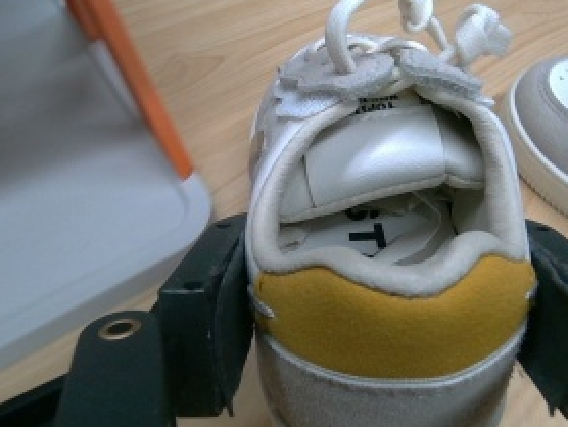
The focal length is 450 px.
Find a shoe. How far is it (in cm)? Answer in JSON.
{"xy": [391, 274], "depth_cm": 6.8}
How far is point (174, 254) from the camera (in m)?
0.170
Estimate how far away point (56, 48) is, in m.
0.229
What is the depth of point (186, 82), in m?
0.232
